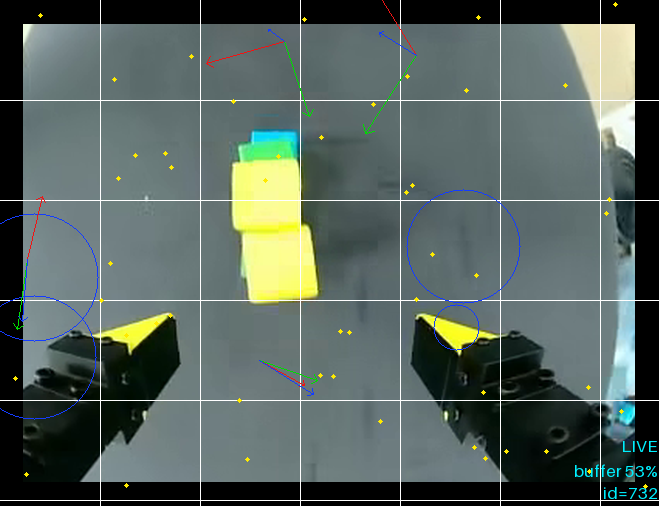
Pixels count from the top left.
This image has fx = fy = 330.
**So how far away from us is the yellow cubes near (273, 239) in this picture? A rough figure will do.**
14 centimetres

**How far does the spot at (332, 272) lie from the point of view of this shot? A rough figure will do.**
23 centimetres

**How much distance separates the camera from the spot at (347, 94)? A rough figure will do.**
23 centimetres

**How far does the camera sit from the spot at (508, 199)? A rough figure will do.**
24 centimetres

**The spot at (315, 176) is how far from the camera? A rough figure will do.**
23 centimetres

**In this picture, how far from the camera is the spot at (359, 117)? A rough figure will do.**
23 centimetres

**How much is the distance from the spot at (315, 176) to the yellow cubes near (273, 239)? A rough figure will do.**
10 centimetres

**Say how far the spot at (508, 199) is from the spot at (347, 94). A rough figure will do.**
16 centimetres

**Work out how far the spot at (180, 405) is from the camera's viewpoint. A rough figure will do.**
22 centimetres

